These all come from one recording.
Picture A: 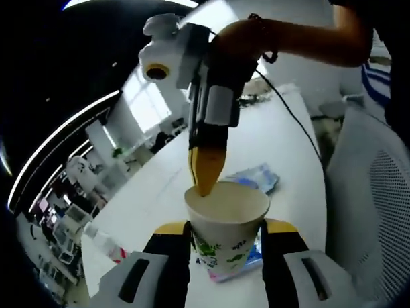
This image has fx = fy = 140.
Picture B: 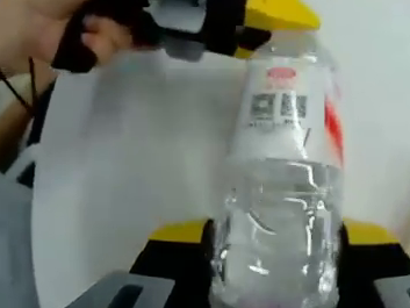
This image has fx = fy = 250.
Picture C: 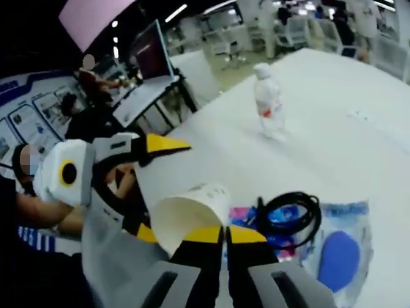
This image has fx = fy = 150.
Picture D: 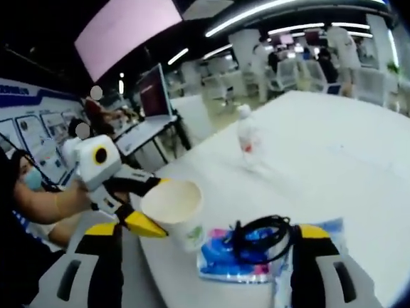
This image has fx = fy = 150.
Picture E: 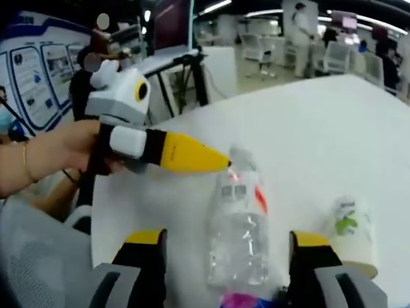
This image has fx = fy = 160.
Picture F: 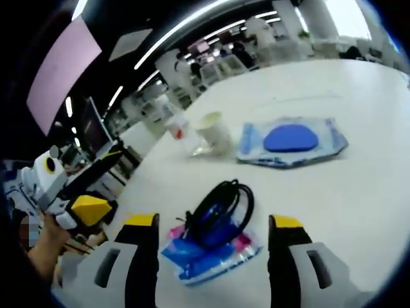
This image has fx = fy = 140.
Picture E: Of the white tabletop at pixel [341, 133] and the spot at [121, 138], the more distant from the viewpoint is the white tabletop at pixel [341, 133].
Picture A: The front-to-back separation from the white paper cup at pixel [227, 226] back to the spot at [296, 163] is 0.243 meters.
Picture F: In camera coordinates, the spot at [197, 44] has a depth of 2.553 meters.
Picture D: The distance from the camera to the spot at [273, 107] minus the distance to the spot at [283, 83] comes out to -1.565 meters.
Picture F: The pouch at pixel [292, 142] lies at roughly 0.210 meters from the camera.
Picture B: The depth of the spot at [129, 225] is 0.164 meters.
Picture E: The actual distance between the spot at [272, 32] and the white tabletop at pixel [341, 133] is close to 4.704 meters.
